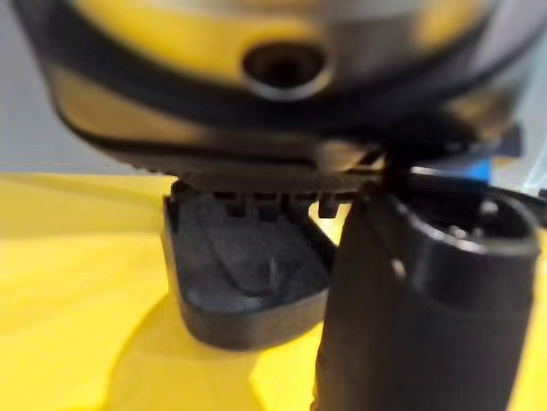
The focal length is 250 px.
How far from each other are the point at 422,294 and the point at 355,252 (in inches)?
0.79

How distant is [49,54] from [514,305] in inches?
3.34

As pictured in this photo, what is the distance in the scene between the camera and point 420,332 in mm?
48

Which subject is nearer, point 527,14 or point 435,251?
point 435,251

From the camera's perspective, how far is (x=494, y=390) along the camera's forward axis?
0.047 meters

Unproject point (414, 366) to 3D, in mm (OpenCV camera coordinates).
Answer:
(25, 28, 49)

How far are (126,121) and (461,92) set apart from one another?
64 millimetres

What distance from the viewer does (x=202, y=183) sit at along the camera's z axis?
81 millimetres

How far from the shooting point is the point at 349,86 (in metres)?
0.046

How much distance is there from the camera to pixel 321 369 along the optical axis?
3.08 inches

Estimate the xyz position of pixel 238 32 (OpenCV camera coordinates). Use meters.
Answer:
(-0.007, -0.029, 0.040)

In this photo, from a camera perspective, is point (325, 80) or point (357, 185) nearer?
point (325, 80)

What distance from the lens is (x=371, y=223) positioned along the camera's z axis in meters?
0.060

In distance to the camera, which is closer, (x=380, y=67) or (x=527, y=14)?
(x=380, y=67)

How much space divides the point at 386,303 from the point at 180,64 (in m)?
0.059

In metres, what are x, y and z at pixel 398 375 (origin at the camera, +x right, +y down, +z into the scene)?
(0.023, 0.031, 0.052)

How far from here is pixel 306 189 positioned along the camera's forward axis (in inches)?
3.18

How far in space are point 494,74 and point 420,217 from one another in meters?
0.029

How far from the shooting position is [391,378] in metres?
0.053

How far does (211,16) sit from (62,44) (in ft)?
0.073

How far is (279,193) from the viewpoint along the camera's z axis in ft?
0.302
